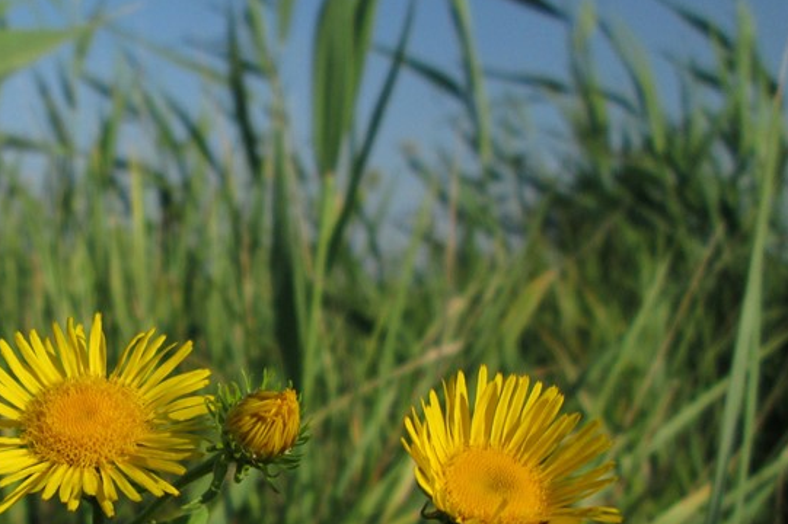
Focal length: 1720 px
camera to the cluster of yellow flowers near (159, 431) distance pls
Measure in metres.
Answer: 0.227
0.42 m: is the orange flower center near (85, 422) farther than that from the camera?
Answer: Nope.
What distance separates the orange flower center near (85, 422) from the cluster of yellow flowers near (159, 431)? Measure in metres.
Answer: 0.011
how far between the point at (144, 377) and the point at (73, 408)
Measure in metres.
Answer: 0.013
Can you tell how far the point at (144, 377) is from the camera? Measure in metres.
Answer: 0.234
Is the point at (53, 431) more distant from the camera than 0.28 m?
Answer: Nope.
